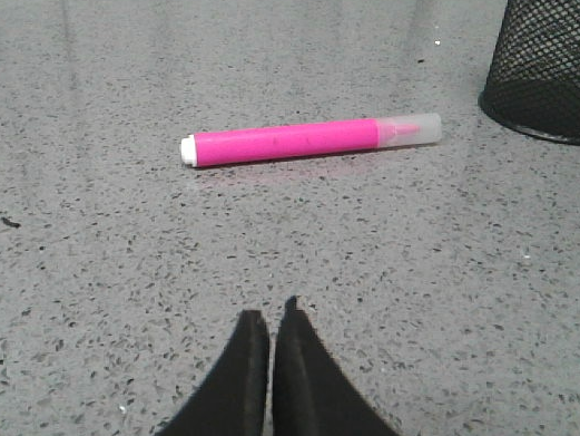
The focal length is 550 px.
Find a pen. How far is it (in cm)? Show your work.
Location: (306, 139)
Opposite edges: (179, 152), (442, 129)
Apparent size = sqrt((442 - 179)^2 + (152 - 129)^2) = 264 px
True size ≈ 13.5 cm
Depth = focal length * true size / apparent size = 550 * 13.5 / 264 = 28.1 cm
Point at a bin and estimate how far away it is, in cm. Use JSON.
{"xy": [566, 42], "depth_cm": 26.2}
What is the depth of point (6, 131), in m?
0.28
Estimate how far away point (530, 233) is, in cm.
22.8
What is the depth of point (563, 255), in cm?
21.6
